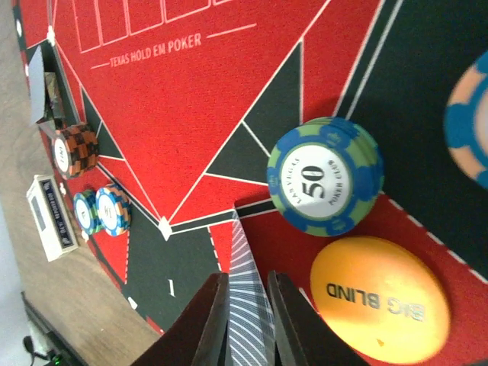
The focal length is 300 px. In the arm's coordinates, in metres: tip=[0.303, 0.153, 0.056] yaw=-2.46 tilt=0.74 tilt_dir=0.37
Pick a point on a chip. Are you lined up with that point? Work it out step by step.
Chip: pixel (112, 201)
Spot straight below the gripper: (312, 247)
Error right in the picture ~ -0.160 m
Error up in the picture ~ -0.009 m (measured in the arm's xy plane; from this camera angle, the point appears above the landing spot)
Picture right, in the arm's axes = (cos(yaw), sin(yaw)) = (cos(-2.46), sin(-2.46)) = (-0.777, -0.630)
Picture up, in the arm's axes = (-sin(yaw), cos(yaw)) = (0.630, -0.777)
Move = error right * picture right + error up * picture up = -0.160 * (-0.777, -0.630) + (-0.009) * (0.630, -0.777) = (0.119, 0.108) m
Target = tip + move = (0.303, 0.153) + (0.119, 0.108) = (0.422, 0.261) m
Distance to move = sqrt(0.119**2 + 0.108**2) = 0.161 m
Lined up (within 0.02 m)? 0.161 >= 0.02, so no
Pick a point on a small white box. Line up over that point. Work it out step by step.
Small white box: pixel (56, 232)
Spot straight below the gripper: (312, 247)
Error right in the picture ~ -0.298 m
Error up in the picture ~ -0.071 m (measured in the arm's xy plane; from this camera angle, the point appears above the landing spot)
Picture right, in the arm's axes = (cos(yaw), sin(yaw)) = (cos(-2.46), sin(-2.46)) = (-0.777, -0.630)
Picture up, in the arm's axes = (-sin(yaw), cos(yaw)) = (0.630, -0.777)
Move = error right * picture right + error up * picture up = -0.298 * (-0.777, -0.630) + (-0.071) * (0.630, -0.777) = (0.187, 0.243) m
Target = tip + move = (0.303, 0.153) + (0.187, 0.243) = (0.490, 0.396) m
Distance to move = sqrt(0.187**2 + 0.243**2) = 0.307 m
Lined up to begin with (within 0.02 m)? 0.307 >= 0.02, so no
